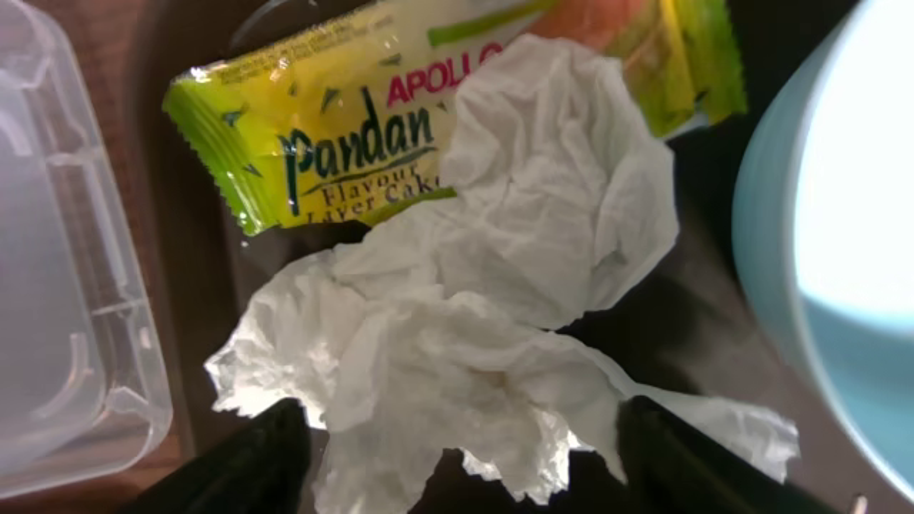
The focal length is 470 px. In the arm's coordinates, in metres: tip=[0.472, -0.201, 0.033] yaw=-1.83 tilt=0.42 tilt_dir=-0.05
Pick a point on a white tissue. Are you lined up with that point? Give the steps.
White tissue: pixel (389, 333)
Spot straight below the gripper: (457, 415)
Gap right in the image ≈ -0.015 m
Gap up in the image ≈ 0.017 m
Image right, in the arm's axes = (cos(yaw), sin(yaw)) = (cos(-1.83), sin(-1.83)) = (-0.256, -0.967)
Image up, in the arm's axes = (-sin(yaw), cos(yaw)) = (0.967, -0.256)
Move = gap right * image right + gap up * image up = -0.015 * (-0.256, -0.967) + 0.017 * (0.967, -0.256) = (0.020, 0.010) m
Target = tip + move = (0.472, -0.201) + (0.020, 0.010) = (0.492, -0.191) m
Distance to move = sqrt(0.020^2 + 0.010^2) = 0.022 m
Lined up (within 0.02 m)? 0.022 >= 0.02, so no
